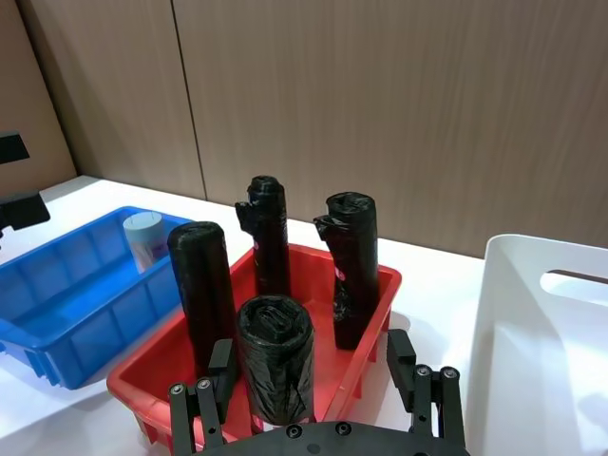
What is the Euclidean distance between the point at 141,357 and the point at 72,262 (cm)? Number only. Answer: 26
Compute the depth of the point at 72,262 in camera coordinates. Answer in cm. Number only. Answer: 50
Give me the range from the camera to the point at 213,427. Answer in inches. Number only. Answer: 5
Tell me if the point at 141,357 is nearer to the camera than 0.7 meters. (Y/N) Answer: Y
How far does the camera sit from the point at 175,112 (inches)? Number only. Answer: 26
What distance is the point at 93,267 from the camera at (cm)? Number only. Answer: 52
